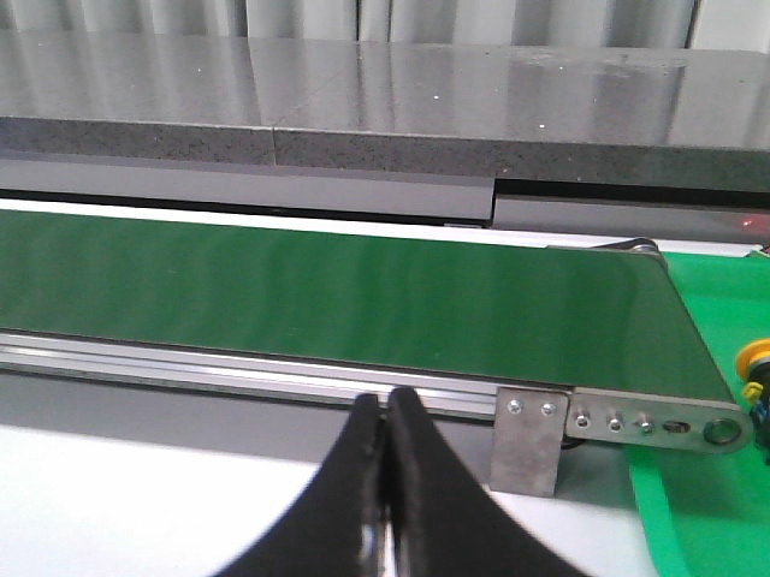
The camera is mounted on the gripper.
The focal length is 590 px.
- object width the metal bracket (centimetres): 3.3
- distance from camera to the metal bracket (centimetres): 29.8
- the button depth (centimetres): 37.3
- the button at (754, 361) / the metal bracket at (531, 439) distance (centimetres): 17.7
